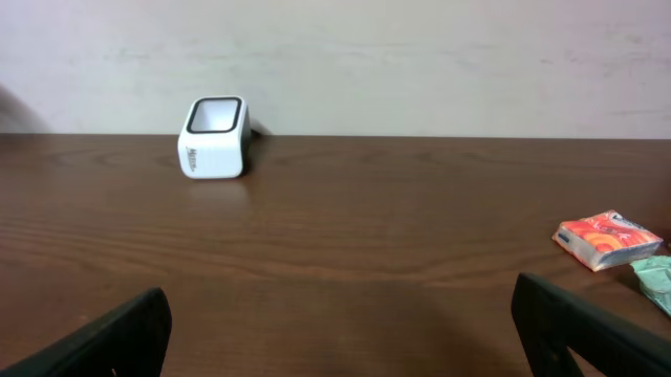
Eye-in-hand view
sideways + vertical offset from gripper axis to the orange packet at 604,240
Move 25.5 cm to the right and 10.6 cm down.
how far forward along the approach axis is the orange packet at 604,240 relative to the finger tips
19.8 cm from the fingertips.
